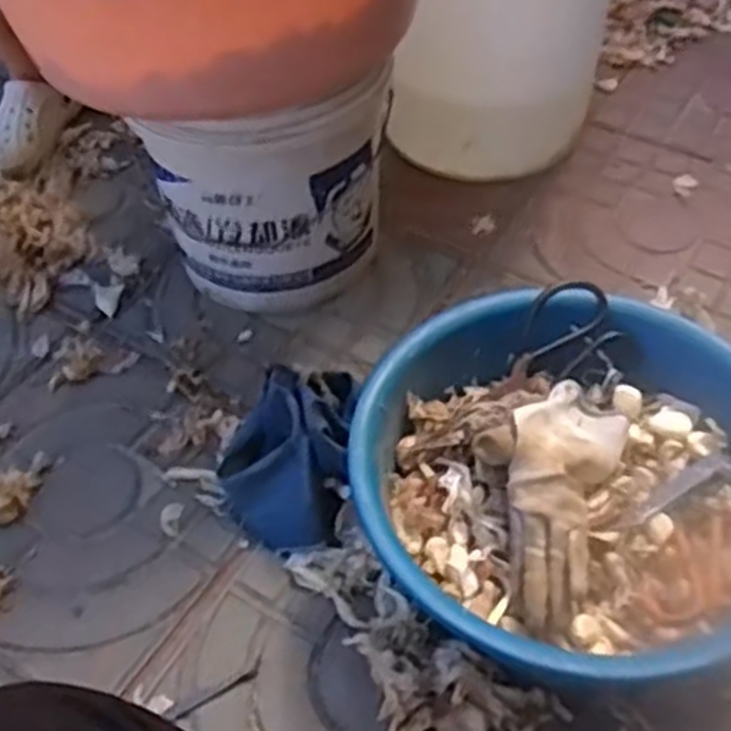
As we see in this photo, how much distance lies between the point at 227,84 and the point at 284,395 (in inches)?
10.54

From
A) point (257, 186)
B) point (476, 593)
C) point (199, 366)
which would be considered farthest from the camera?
point (199, 366)

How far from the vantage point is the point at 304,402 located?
30.81 inches

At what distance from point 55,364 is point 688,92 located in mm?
884

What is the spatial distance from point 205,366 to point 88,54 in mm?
325

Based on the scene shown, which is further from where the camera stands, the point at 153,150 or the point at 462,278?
the point at 462,278

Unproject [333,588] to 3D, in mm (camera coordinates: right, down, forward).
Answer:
(-26, 180, 762)

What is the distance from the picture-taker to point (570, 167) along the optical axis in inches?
44.18

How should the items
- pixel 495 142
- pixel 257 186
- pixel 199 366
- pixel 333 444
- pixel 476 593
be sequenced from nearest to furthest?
pixel 476 593
pixel 333 444
pixel 257 186
pixel 199 366
pixel 495 142

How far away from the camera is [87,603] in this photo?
2.572ft

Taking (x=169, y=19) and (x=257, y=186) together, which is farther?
(x=257, y=186)

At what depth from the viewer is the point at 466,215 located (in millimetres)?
1075

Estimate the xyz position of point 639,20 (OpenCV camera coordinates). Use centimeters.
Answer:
(39.9, -50.2, 129.1)

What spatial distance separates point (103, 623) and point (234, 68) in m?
0.470

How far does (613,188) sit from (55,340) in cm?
67.1

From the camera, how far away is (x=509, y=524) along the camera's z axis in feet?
2.235

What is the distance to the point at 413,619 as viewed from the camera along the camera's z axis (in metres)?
0.719

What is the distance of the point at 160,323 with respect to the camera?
0.987m

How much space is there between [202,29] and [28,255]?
40.6cm

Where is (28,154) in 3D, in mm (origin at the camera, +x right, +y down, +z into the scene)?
(-436, -273, 1164)

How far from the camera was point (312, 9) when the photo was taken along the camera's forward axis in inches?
32.25

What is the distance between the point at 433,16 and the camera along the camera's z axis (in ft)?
3.079

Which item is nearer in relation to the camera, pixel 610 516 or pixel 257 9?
pixel 610 516
